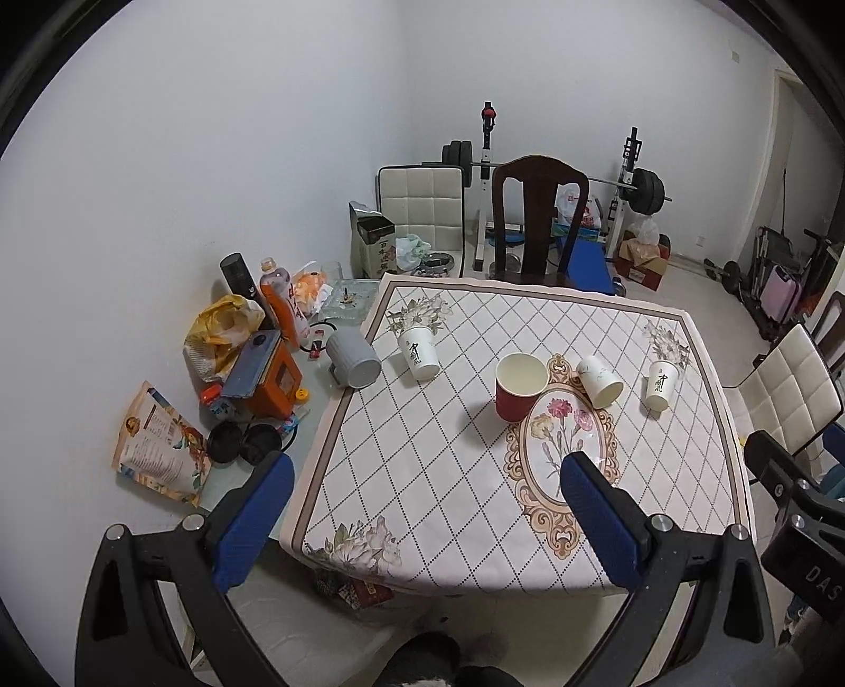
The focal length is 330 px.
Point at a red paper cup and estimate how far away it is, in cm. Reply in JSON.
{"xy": [520, 388], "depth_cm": 48.5}
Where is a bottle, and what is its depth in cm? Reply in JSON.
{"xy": [285, 304], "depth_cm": 61.8}
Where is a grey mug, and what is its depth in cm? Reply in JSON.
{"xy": [353, 361], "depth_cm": 57.4}
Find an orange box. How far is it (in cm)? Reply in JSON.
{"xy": [270, 380], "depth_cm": 52.1}
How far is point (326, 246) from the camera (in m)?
1.020
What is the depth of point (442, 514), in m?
0.455
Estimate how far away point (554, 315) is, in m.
0.725
